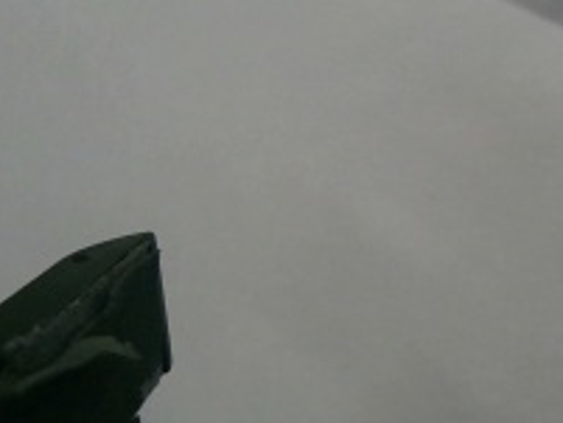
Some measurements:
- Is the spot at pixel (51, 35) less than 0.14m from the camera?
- No
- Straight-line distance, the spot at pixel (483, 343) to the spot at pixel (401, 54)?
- 0.12m
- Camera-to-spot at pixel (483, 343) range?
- 0.17m
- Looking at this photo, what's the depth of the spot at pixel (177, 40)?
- 0.28m
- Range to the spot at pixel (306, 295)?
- 0.20m
